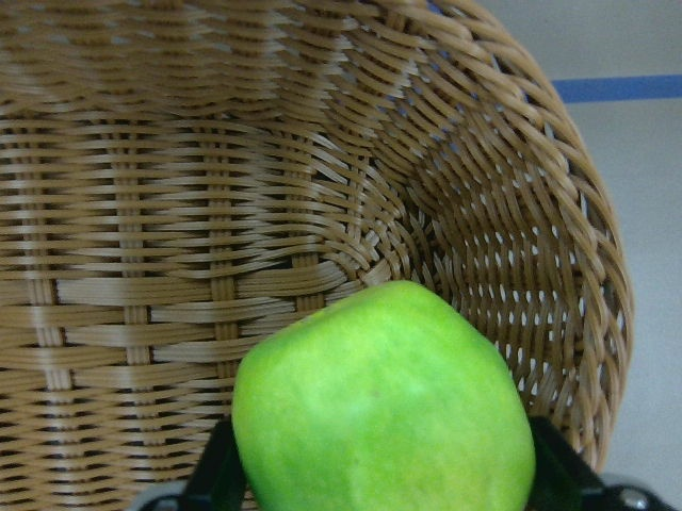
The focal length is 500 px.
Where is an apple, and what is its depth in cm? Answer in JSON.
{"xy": [377, 405], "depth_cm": 12.4}
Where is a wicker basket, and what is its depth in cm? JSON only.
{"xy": [221, 167], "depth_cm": 19.1}
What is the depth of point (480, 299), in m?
0.198
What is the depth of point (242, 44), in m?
0.160
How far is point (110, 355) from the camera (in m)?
0.194
